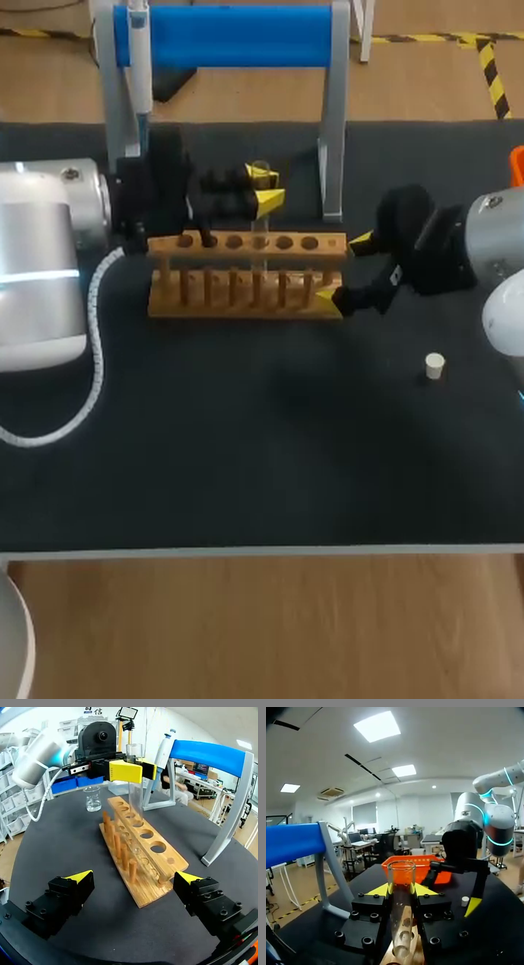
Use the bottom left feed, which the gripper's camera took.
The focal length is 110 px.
Ranking the pipette at x=162, y=755 and the point at x=169, y=885 by depth, the farther comes out as the pipette at x=162, y=755.
Relative to the camera, the point at x=100, y=864 sits at a depth of 8.9 inches.
The range from the camera to the point at x=199, y=779 is 56.2 inches.
The point at x=152, y=870 and the pipette at x=162, y=755 sit about 12.1 inches from each other.
Along the camera's viewing axis, the point at x=74, y=748 is 7.4 inches out.
The actual distance between the point at x=192, y=835 and the point at x=169, y=885 is close to 7.4 inches.
